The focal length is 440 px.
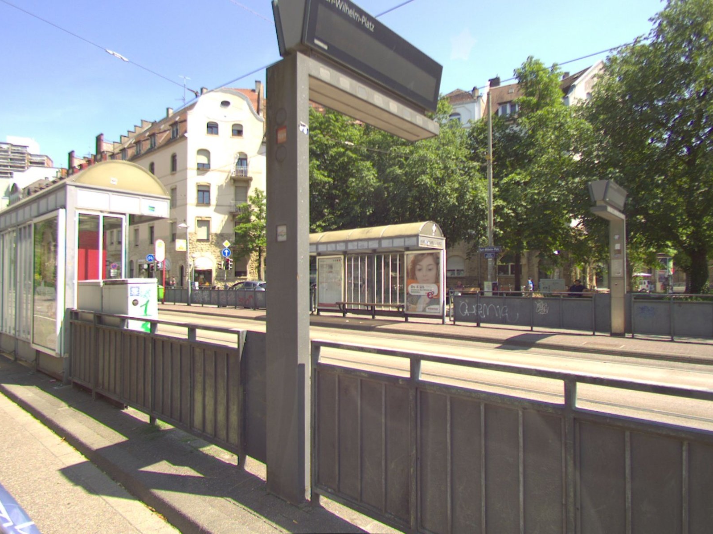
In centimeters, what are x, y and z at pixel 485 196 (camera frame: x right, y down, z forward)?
(636, -341, 2216)

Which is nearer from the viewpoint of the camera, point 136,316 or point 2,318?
point 136,316

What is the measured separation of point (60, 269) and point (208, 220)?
39.7 meters

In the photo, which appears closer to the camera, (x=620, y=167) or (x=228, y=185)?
(x=620, y=167)

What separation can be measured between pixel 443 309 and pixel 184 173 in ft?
122

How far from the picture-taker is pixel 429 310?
516 inches

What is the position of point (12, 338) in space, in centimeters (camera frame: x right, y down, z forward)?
(-581, 118, 731)

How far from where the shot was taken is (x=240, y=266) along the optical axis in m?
44.4

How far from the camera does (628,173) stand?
17825 mm

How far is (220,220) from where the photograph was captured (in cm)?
4386

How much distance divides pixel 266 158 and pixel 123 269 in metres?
4.37

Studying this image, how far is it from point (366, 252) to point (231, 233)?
32.3 m

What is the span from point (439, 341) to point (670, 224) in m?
13.7

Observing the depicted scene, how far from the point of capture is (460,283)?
78.7 feet

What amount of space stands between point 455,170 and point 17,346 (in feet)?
65.9

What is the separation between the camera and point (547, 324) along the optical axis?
11.1m

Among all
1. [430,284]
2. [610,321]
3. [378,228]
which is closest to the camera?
[610,321]

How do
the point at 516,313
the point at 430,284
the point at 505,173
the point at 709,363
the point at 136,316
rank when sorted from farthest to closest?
the point at 505,173 → the point at 430,284 → the point at 516,313 → the point at 709,363 → the point at 136,316

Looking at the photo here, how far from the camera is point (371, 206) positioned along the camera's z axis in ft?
83.5

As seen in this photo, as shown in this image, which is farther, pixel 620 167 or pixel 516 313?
pixel 620 167

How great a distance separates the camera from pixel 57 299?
5507mm

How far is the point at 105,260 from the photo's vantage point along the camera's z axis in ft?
20.0

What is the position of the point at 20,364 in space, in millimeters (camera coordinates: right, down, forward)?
(-5356, 1517, 6901)
